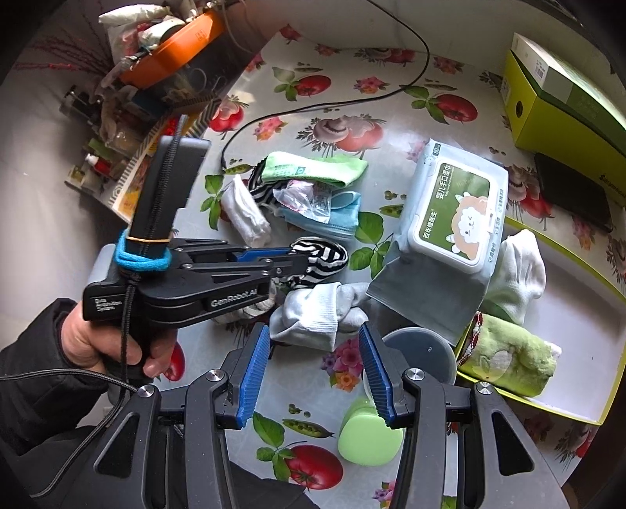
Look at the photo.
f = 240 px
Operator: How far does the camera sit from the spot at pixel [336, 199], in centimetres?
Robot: 23.7 centimetres
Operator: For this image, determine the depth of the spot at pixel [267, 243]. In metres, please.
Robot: 0.282 metres
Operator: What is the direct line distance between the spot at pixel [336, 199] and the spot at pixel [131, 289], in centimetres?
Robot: 19.8 centimetres
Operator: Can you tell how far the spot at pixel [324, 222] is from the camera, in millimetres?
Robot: 228 millimetres
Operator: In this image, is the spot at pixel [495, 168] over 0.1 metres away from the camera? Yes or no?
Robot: yes
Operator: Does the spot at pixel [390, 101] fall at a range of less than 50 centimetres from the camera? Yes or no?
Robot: yes
